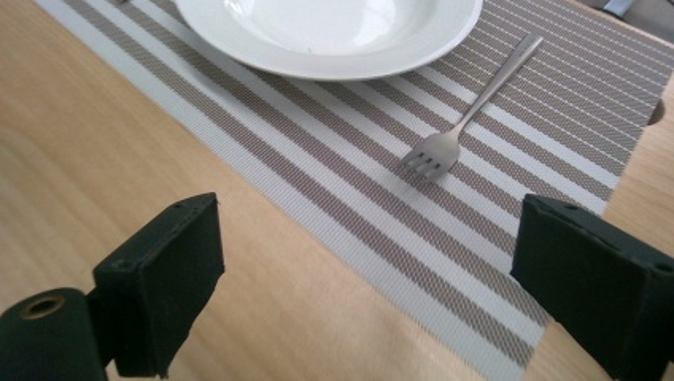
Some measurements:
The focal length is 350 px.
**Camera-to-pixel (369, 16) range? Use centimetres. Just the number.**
25.9

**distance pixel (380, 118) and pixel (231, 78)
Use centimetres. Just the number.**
10.4

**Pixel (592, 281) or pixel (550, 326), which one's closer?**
pixel (592, 281)

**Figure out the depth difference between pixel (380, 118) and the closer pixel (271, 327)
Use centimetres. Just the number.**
6.1

